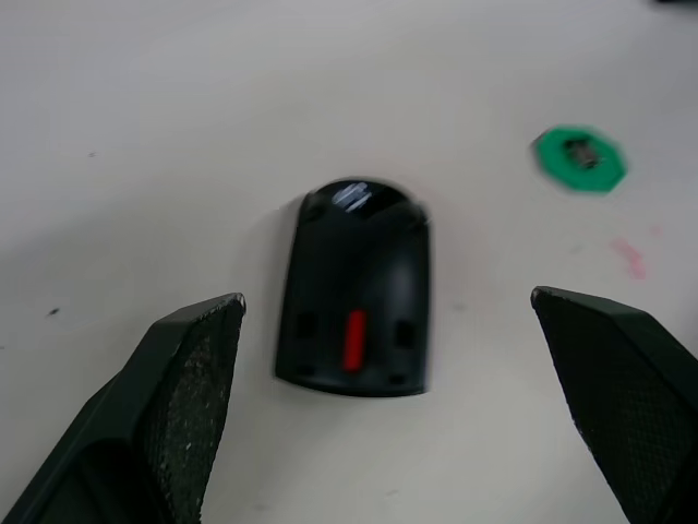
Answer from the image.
Q: Which one is more in the foreground, the surface at <289, 285> or the surface at <172, 395>? Return JSON.
A: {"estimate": "surface at <172, 395>"}
Q: Which one is more in the foreground, the surface at <346, 225> or the surface at <553, 302>? Return JSON.
A: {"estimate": "surface at <553, 302>"}
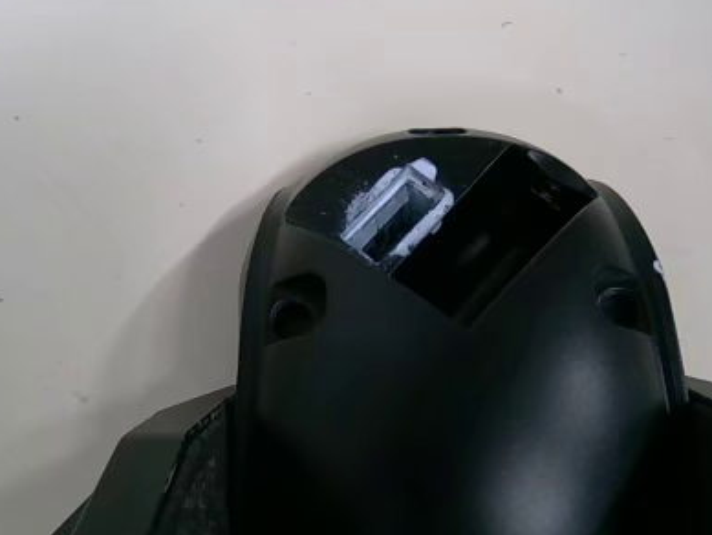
Q: Which one is more in the foreground, the surface at <612, 524> or the surface at <244, 140>? Return JSON.
A: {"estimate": "surface at <612, 524>"}
Q: Which one is more in the foreground, the surface at <359, 286> or the surface at <711, 207>? Return JSON.
A: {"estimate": "surface at <359, 286>"}
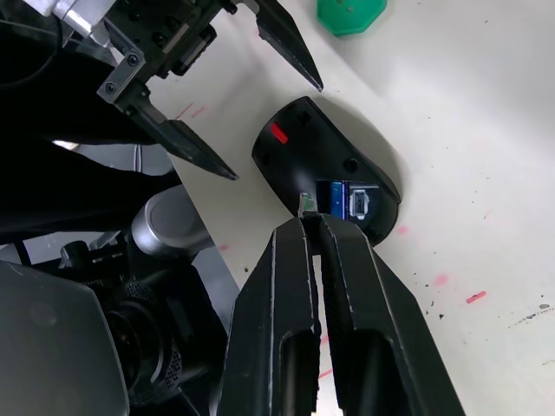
Q: Which one is more in the foreground, the surface at <366, 251> or the surface at <257, 178>? Return JSON.
A: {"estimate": "surface at <366, 251>"}
Q: Which one is more in the foreground, the surface at <344, 16> or the surface at <506, 117>? Return JSON.
A: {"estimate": "surface at <506, 117>"}
